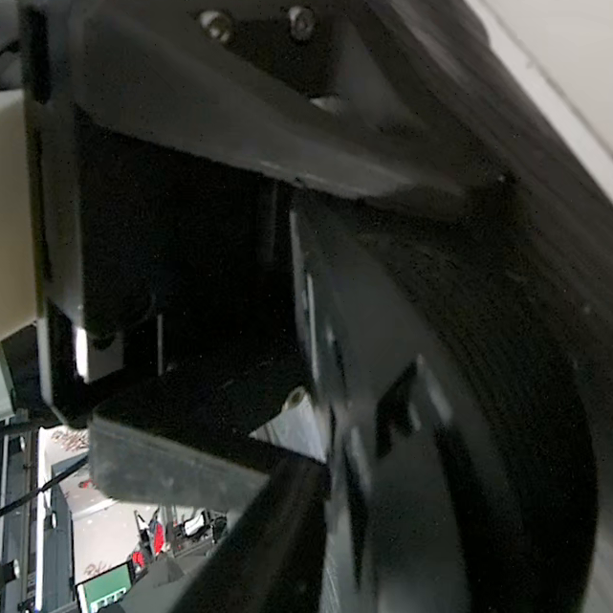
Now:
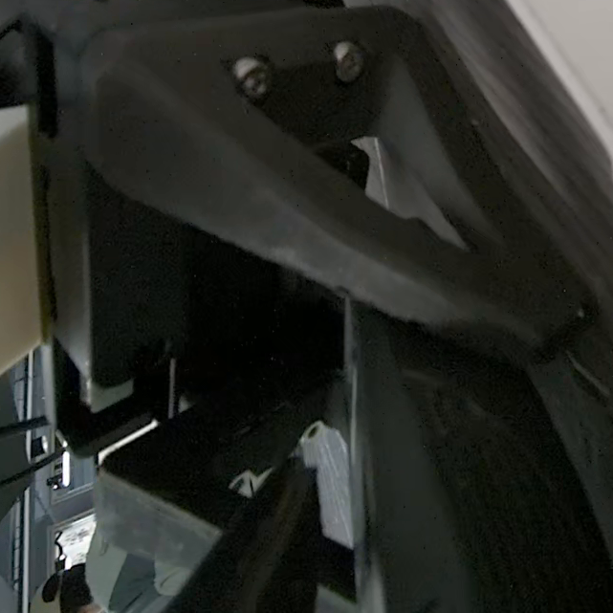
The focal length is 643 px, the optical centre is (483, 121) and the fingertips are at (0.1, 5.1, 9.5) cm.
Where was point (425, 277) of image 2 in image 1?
[366, 154]
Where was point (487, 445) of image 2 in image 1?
[436, 269]
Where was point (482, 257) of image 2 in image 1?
[417, 143]
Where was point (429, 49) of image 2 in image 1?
[377, 18]
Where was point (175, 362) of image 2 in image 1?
[162, 320]
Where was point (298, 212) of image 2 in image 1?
[257, 114]
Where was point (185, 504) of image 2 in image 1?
[173, 436]
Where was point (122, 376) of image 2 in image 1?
[114, 326]
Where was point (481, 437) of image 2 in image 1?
[430, 266]
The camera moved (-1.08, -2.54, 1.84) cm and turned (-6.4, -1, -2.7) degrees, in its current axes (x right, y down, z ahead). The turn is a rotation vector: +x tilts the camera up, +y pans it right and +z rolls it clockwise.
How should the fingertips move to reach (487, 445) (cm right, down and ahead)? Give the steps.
Match in image 1: (436, 269)
Lens distortion: small
With the camera's turn undone = (436, 269) rotated by (6.4, 1, 2.7) degrees = (443, 193)
Shift in y = 193 - 445 = -252 px
Pixels from centre = 193 - 121 = 72 px
Depth = (focal length * move down - pixels from centre * move ahead) / shift = (643 * (-2.54) - 72 * 1.84) / (-252) = (-1633.22 - 132.48) / (-252) = -1765.7 / (-252) = 7.0 cm
Right of the camera ≈ 0.0 cm
Down from the camera ≈ 3.3 cm
Offset = (right, down, depth) - fingertips = (0.0, 3.3, 7.0) - (0.1, 5.1, 9.5) = (-0.1, -1.8, -2.5) cm
Between the fingers? no
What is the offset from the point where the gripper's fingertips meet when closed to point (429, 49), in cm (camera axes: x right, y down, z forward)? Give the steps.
Match in image 1: (377, 18)
Lens distortion: small
With the camera's turn undone = (377, 18) rotated by (6.4, 1, 2.7) degrees = (393, -62)
Shift in y = -62 - 49 = -111 px
Pixels from centre = -62 - 121 = -183 px
Depth = (focal length * move down - pixels from centre * move ahead) / shift = (643 * (-2.54) - (-183) * 1.84) / (-111) = (-1633.22 - (-336.72)) / (-111) = -1296.5 / (-111) = 11.7 cm
Right of the camera = (x - centre x) * depth / focal length = (429 - 483) * 11.7 / 643 = -1.0 cm
Down from the camera = (y - centre y) * depth / focal length = (49 - 121) * 11.7 / 643 = -1.3 cm
Offset = (right, down, depth) - fingertips = (-1.0, -1.3, 11.7) - (0.1, 5.1, 9.5) = (-1.1, -6.4, 2.2) cm
Between the fingers? no
